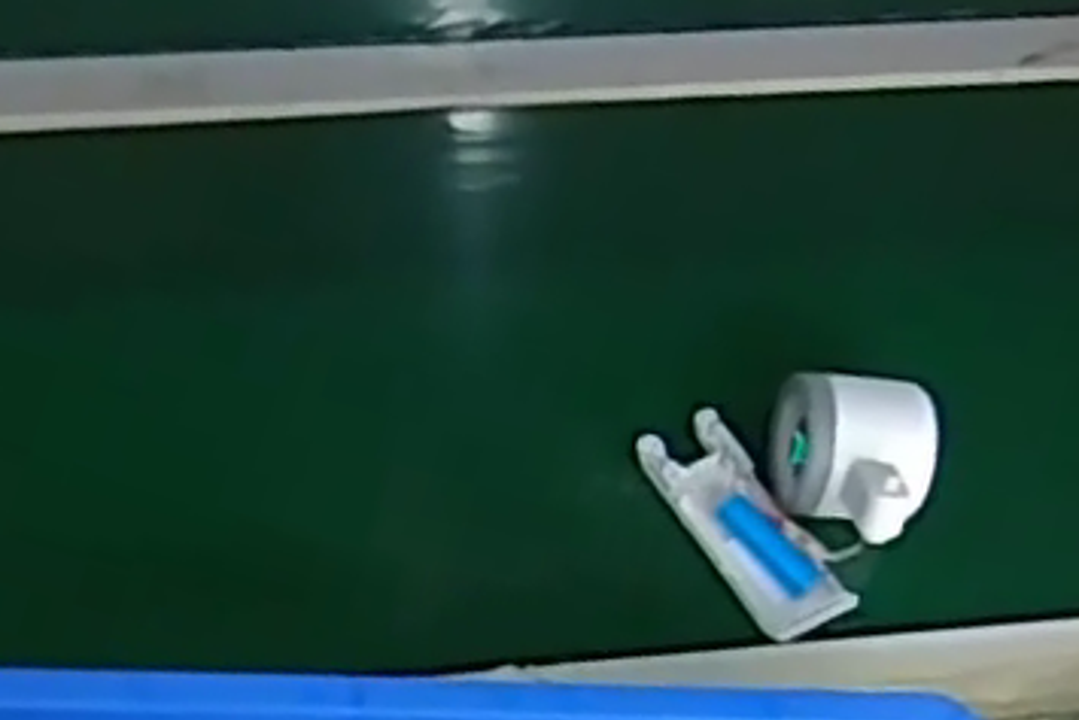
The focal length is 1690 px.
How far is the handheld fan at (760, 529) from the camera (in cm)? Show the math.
Edge pixels: (681, 526), (933, 399)
Physical size: about 11.6 cm
Apparent size = sqrt((933 - 681)^2 + (526 - 399)^2) = 282 px
Distance = focal length * physical size / apparent size = 1690 * 11.6 / 282 = 69.5 cm
